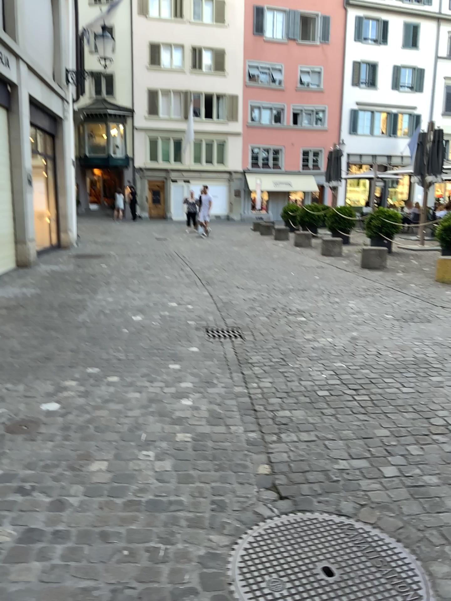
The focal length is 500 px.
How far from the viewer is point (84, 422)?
2918 millimetres

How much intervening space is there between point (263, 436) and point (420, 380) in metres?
1.51

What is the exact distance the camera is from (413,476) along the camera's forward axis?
2.39 m

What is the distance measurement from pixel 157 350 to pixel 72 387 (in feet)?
3.46

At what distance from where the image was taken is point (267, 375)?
3.84 metres

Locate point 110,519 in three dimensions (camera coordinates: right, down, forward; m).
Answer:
(-0.47, 0.93, 2.05)

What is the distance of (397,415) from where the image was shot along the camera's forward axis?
3080mm

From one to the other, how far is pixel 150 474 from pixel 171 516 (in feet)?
1.12

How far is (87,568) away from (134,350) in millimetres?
2649

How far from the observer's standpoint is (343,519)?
211 centimetres

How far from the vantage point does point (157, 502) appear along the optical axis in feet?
7.15

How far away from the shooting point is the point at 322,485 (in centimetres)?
234

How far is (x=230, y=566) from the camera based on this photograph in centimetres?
183

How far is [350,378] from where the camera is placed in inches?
148

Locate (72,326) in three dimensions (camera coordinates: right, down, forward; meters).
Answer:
(-1.49, 0.32, 4.89)

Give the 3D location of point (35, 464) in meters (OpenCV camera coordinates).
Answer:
(-0.93, 0.84, 2.44)

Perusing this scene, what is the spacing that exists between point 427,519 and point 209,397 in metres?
1.66

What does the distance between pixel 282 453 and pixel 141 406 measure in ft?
3.32
